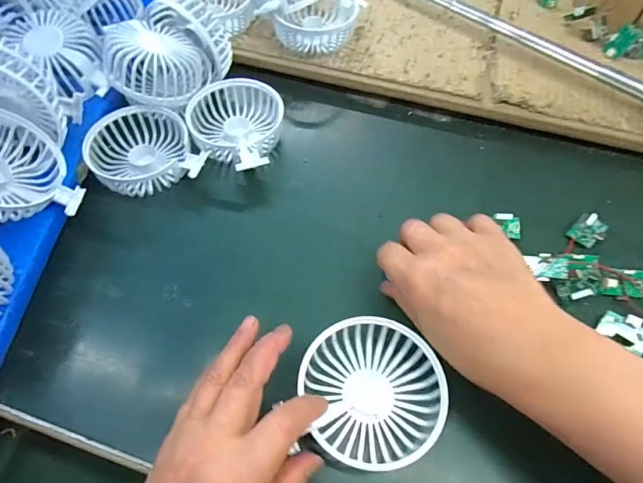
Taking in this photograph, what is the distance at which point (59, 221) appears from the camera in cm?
31.2

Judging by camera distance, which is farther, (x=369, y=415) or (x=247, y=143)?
(x=247, y=143)

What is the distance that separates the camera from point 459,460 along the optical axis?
25.0cm

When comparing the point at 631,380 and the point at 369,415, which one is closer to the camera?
the point at 631,380

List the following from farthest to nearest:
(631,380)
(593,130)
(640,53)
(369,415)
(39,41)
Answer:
(640,53)
(593,130)
(39,41)
(369,415)
(631,380)

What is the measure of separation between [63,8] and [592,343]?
50.1cm

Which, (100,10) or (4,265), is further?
(100,10)

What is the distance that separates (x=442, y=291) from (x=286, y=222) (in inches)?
7.06

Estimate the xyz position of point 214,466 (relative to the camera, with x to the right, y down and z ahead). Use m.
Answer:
(-0.054, 0.113, 0.191)

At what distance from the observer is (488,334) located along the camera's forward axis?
222 mm

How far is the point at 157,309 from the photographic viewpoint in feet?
1.039

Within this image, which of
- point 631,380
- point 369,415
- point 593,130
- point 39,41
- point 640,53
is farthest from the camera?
point 640,53

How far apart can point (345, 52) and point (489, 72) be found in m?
0.150

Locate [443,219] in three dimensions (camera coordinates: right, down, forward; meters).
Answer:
(0.082, -0.014, 0.272)

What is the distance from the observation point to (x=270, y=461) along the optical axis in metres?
0.196

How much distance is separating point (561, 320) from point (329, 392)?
5.80 inches

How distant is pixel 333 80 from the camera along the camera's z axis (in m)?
0.421

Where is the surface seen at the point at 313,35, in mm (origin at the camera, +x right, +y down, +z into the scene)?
(-8, -204, 397)

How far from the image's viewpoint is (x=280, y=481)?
214 mm

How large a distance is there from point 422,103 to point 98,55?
31.3 centimetres

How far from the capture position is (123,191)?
33.8 centimetres

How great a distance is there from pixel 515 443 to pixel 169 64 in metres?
0.405

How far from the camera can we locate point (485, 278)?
0.754 ft
